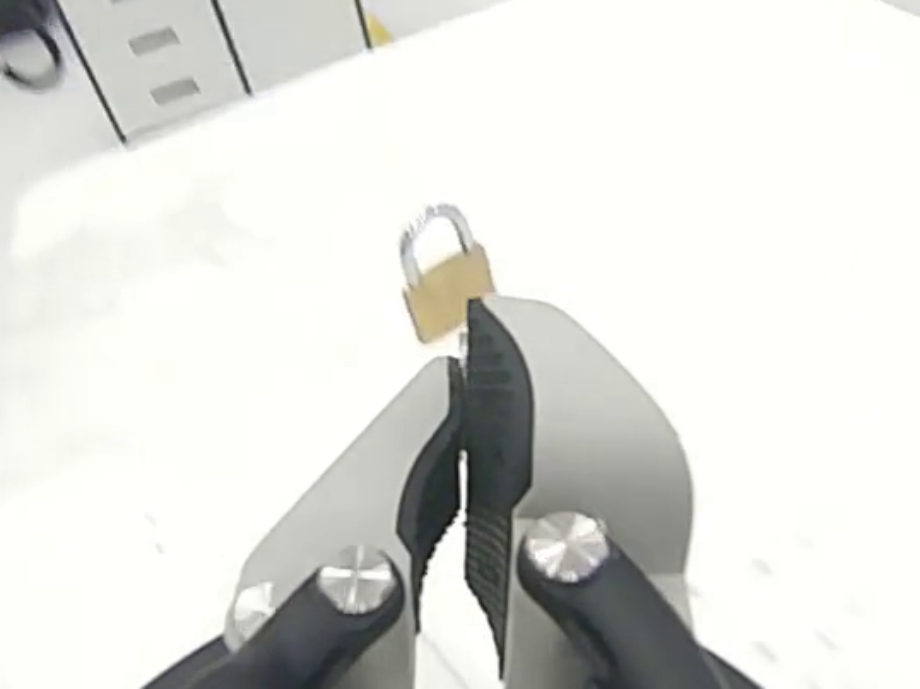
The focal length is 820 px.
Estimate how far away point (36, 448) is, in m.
0.406
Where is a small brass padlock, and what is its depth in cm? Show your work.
Location: (438, 291)
Edges: (406, 284), (484, 253)
Span in pixels = sqrt((484 - 406)**2 + (284 - 253)**2) = 84 px
True span ~ 3.9 cm
Depth = focal length * true span / span in pixels = 820 * 3.9 / 84 = 38.1 cm
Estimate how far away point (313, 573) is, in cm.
8.7
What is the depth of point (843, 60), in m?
0.476
